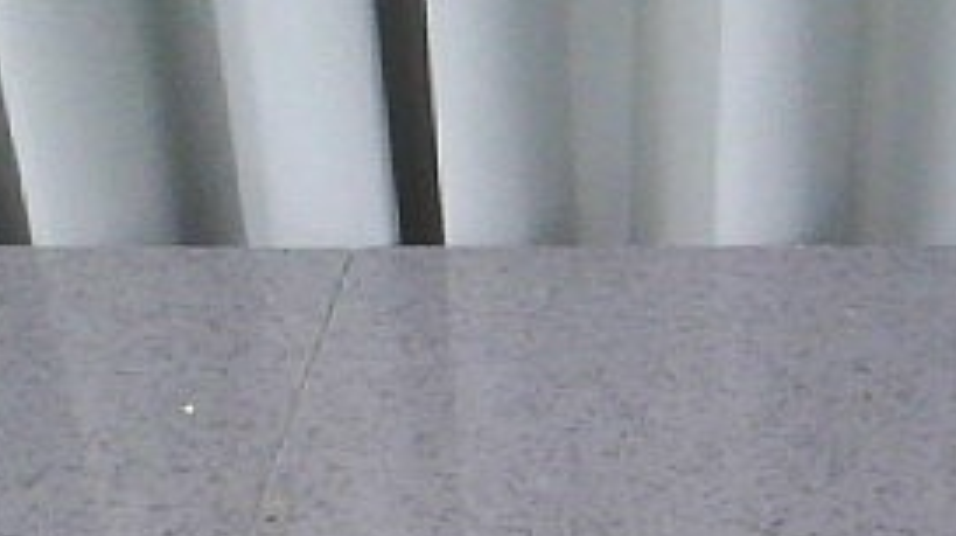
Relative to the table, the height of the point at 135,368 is zero centimetres.
